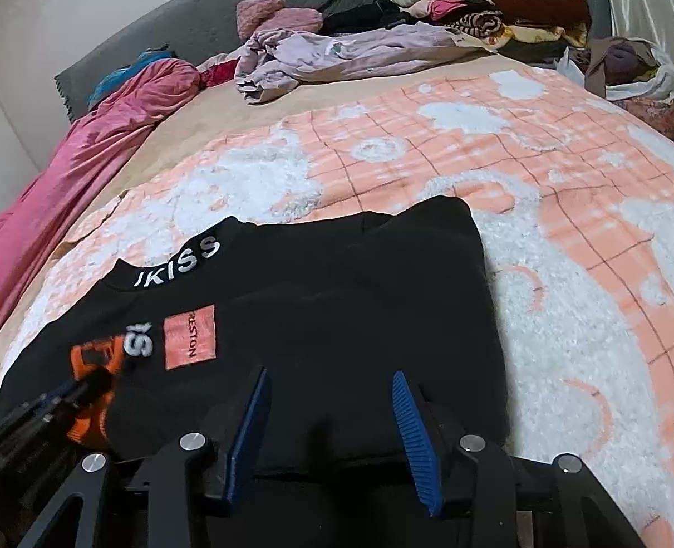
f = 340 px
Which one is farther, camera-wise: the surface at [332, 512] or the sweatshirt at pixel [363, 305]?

the sweatshirt at pixel [363, 305]

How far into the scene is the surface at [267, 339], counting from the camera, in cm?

19.2 cm

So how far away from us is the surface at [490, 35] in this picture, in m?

1.042 m

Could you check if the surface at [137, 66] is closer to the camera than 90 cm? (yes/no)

no

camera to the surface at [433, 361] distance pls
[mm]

150 mm

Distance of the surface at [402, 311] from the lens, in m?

0.174 m

